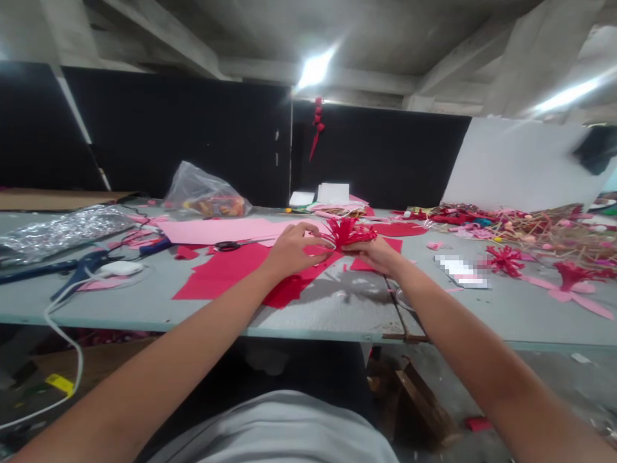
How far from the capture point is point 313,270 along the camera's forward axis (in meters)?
0.53

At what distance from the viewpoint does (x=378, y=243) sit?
43.7cm

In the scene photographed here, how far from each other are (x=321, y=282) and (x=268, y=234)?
0.33 meters

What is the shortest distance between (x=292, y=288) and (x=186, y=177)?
67.2 cm

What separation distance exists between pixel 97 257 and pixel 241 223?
369mm

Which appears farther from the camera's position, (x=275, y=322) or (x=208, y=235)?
(x=208, y=235)

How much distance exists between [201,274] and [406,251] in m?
0.54

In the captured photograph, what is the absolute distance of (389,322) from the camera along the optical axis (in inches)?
14.32

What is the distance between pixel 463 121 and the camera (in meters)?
0.95

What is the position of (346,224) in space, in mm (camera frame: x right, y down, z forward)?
(76, -18, 448)

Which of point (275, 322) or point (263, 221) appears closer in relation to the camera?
point (275, 322)

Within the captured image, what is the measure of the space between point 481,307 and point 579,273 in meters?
0.29

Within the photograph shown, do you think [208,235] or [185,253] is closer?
[185,253]

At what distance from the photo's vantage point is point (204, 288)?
18.25 inches

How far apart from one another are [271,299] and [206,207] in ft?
2.02

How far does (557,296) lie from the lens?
0.44 metres

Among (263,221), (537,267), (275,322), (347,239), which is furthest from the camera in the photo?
(263,221)

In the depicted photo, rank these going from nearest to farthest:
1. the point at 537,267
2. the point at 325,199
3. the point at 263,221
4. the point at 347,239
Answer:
the point at 347,239, the point at 537,267, the point at 263,221, the point at 325,199

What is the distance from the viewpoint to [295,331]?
1.158 feet

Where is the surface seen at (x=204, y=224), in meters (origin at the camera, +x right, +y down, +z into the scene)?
(-0.322, -0.029, 0.777)

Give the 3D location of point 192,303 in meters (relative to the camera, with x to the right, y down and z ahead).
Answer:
(-0.191, 0.160, 0.416)

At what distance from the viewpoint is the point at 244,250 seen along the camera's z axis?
63.2 cm

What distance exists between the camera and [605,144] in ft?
2.94
